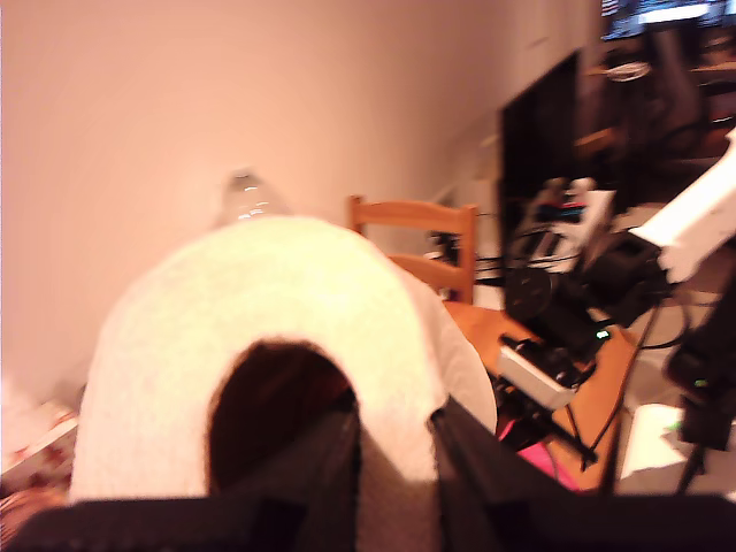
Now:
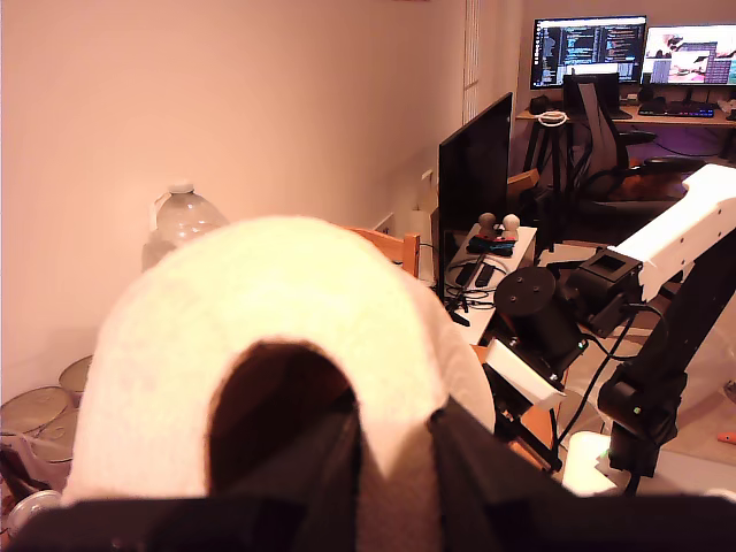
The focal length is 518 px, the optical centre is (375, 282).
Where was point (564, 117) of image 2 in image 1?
[638, 71]
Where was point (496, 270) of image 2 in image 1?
[561, 239]
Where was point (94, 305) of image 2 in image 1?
hidden
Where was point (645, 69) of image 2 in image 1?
[730, 10]
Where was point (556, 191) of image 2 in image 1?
[631, 151]
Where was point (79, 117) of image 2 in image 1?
[144, 109]
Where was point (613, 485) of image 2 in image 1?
[681, 460]
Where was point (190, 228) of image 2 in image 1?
[249, 210]
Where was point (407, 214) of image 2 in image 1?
[470, 183]
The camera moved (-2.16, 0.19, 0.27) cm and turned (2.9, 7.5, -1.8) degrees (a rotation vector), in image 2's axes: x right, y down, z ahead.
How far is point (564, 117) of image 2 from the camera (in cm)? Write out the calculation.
Same point in image 1: (638, 71)
Lens distortion: small
With the camera's turn undone = (638, 71) rotated by (-2.9, -7.5, 1.8) degrees = (559, 118)
Parallax in x = 559 - 564 = -5 px, too small to triangulate
Depth: about 284.2 cm
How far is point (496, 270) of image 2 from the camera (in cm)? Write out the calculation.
Same point in image 1: (561, 239)
Lens distortion: small
With the camera's turn undone = (561, 239) rotated by (-2.9, -7.5, 1.8) degrees = (488, 271)
Parallax in x = 488 - 496 = -8 px, too small to triangulate
Depth: about 208.7 cm
